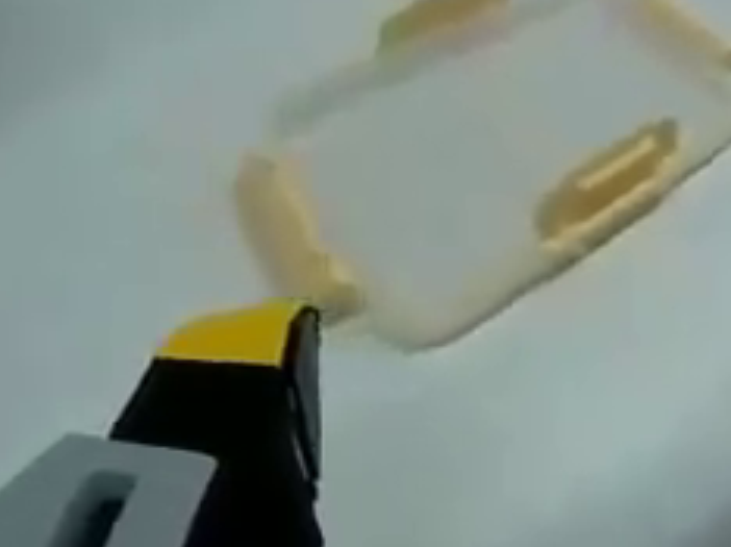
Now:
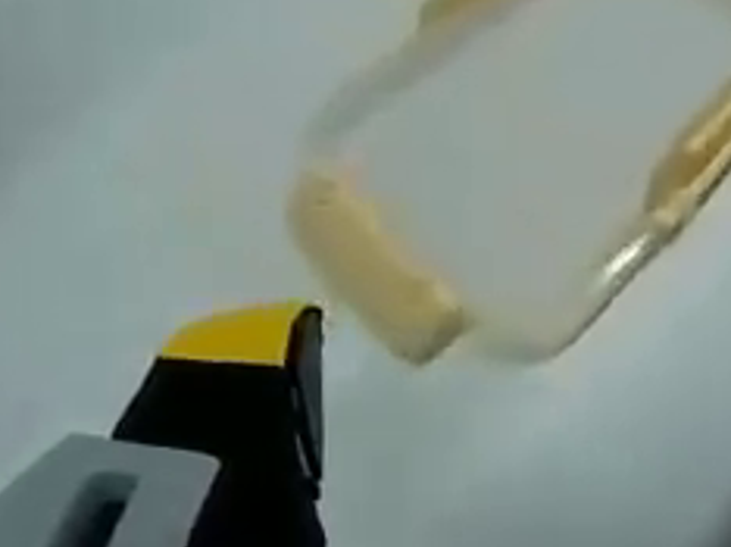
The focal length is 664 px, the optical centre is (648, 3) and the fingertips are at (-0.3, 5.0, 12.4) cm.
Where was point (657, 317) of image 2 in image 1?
[544, 329]
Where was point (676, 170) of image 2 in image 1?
[567, 204]
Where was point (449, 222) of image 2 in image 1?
[369, 216]
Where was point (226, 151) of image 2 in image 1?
[195, 125]
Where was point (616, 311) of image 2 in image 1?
[505, 318]
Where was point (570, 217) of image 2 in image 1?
[480, 232]
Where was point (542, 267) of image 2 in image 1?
[445, 269]
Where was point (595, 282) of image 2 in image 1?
[488, 291]
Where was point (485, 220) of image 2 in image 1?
[402, 220]
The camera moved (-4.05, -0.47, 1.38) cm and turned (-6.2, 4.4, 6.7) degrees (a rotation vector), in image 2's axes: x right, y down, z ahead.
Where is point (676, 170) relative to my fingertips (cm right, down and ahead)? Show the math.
Same point in image 1: (567, 204)
Lens distortion: small
Without the rotation = (567, 204) rotated by (6.2, -4.4, -6.7) degrees = (537, 140)
Parallax in x = 537 - 676 = -139 px
Pixels from centre = 537 - 648 = -111 px
Depth = (focal length × move right - pixels from centre × move ahead) / parallax = (664 × (-4.05) - (-111) × 1.38) / (-139) = (-2689.2 - (-153.18)) / (-139) = -2536.02 / (-139) = 18.2 cm
Right of the camera = (x - centre x) × depth / focal length = (676 - 648) × 18.2 / 664 = 0.8 cm
Down from the camera = (y - centre y) × depth / focal length = (170 - 3) × 18.2 / 664 = 4.6 cm
From the fingertips = (right, down, depth) - fingertips = (0.8, 4.6, 18.2) - (-0.3, 5.0, 12.4) = (1.1, -0.4, 5.8) cm
Is that point where the fingertips would close? no
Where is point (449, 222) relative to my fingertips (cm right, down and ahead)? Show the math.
Same point in image 1: (369, 216)
Lens distortion: too large to triangulate
Depth by eye ≈ 18.5 cm
Right of the camera ≈ -6.0 cm
Down from the camera ≈ 6.6 cm
From the fingertips = (right, down, depth) - fingertips = (-6.0, 6.6, 18.5) - (-0.3, 5.0, 12.4) = (-5.7, 1.6, 6.1) cm
Is that point where the fingertips would close? no
